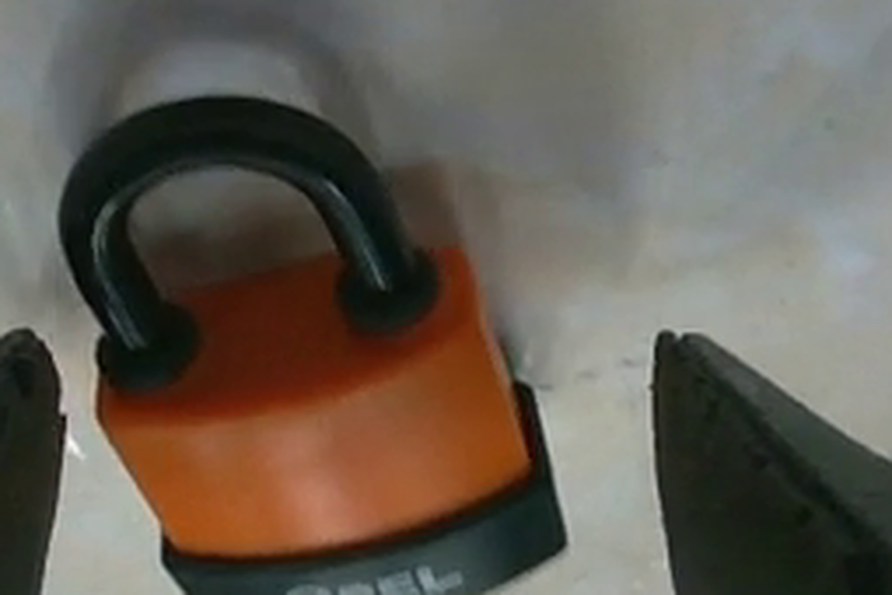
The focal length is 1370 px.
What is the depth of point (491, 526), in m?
0.15
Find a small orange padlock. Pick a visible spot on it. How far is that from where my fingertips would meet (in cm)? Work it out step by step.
Where the fingertips would meet: at (359, 371), depth ≈ 14.9 cm
Small orange padlock: at (320, 421), depth ≈ 13.8 cm
Ahead = object depth - fingertip depth = 13.8 - 14.9 = -1.1 cm
Right of the fingertips ≈ -0.4 cm
Down from the fingertips ≈ 0.4 cm
Straight-line distance = √(ahead² + right² + down²) = √((-1.1)² + (-0.4)² + 0.4²) = 1.2 cm
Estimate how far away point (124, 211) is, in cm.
12.8
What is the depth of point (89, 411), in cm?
16.7
